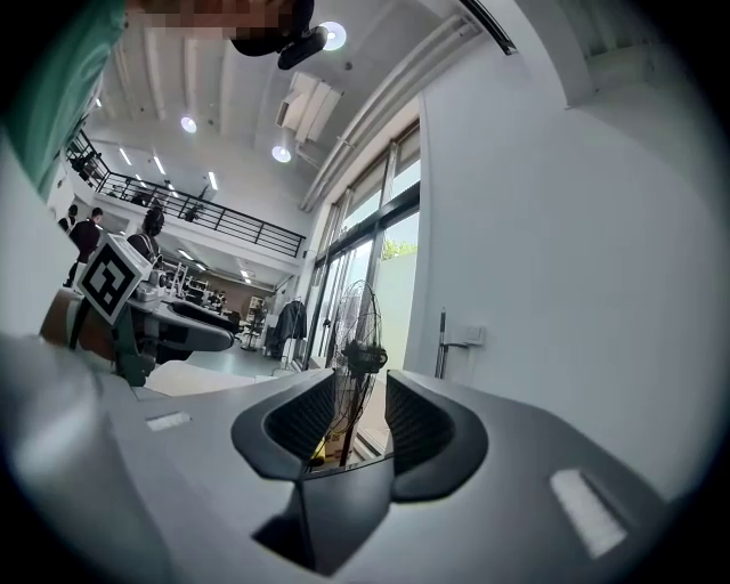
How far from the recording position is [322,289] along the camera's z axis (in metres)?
3.129

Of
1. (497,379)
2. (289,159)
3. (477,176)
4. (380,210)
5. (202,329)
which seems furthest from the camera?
(289,159)

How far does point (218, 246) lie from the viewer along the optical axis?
3616mm

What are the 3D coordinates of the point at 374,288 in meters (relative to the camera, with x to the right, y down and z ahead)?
(0.144, 0.040, 1.915)

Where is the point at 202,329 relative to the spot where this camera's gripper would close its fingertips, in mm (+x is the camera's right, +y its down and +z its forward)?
(-174, -2, 45)

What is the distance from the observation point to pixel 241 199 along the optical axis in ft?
12.814

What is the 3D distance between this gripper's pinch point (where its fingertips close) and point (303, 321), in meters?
3.187

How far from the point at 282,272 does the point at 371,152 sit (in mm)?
3756

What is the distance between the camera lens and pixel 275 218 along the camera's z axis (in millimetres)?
4381

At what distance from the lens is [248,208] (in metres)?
4.004

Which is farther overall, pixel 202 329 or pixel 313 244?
pixel 313 244

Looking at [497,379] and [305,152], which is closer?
[497,379]

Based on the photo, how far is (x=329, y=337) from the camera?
2.256 metres

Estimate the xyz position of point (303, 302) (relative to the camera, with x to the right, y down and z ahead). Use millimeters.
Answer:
(-1297, 415, 3762)

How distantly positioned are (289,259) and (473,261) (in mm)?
4500

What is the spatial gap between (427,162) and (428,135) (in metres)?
0.439

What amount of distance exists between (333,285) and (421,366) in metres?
2.114

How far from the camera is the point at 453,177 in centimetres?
95.2

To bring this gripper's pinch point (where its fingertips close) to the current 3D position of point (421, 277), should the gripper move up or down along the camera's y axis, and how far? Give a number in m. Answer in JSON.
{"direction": "up", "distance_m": 0.092}

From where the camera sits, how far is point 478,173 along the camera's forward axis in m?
0.792

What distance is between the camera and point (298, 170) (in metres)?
4.292

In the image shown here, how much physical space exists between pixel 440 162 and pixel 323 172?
3456mm

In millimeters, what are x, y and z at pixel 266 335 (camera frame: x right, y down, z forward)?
(-2284, 1237, 3752)

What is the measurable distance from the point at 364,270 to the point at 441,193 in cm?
134.5

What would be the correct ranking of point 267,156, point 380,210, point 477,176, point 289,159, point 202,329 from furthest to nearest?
point 267,156 → point 289,159 → point 380,210 → point 477,176 → point 202,329

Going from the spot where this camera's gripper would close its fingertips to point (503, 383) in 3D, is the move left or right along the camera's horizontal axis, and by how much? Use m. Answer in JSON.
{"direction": "right", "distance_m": 0.539}

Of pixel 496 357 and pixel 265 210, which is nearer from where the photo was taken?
pixel 496 357
